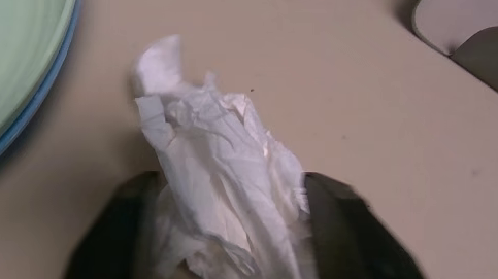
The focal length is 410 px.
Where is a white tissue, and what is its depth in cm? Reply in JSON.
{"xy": [232, 210], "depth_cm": 10.2}
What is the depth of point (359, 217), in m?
0.09
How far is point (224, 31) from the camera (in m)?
0.17
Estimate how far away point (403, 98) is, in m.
0.17
